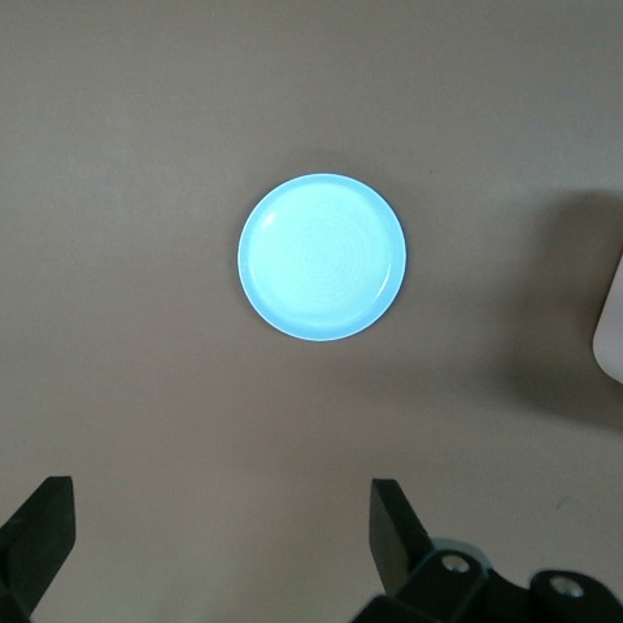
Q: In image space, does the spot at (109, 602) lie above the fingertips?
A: No
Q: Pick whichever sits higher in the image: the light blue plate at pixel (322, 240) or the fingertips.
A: The light blue plate at pixel (322, 240)
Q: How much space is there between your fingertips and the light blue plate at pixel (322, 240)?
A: About 441 mm
